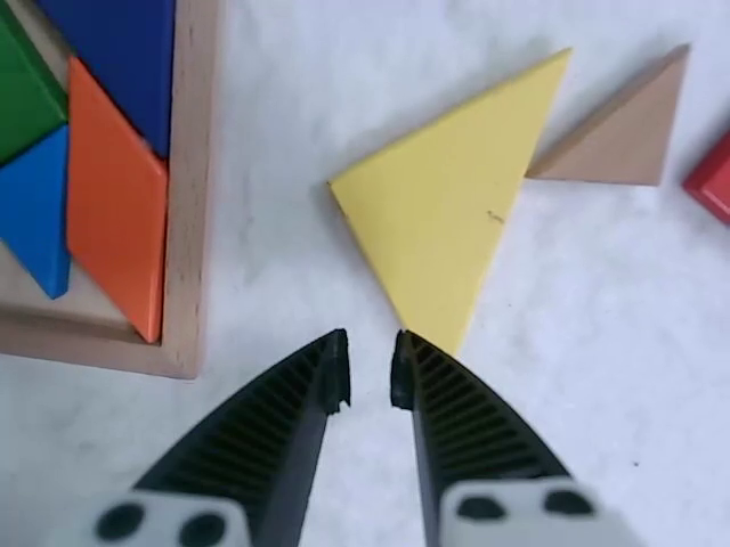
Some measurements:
the yellow triangle at x=451, y=217 depth estimate:
135mm
depth reading for the spot at pixel x=94, y=460:
166mm
the plain wooden triangle at x=627, y=131 z-depth:
127mm
camera-to-tray at x=194, y=171 distance:
139mm
camera-to-spot at pixel x=585, y=125 distance:
131mm
depth to the spot at pixel x=189, y=275:
148mm
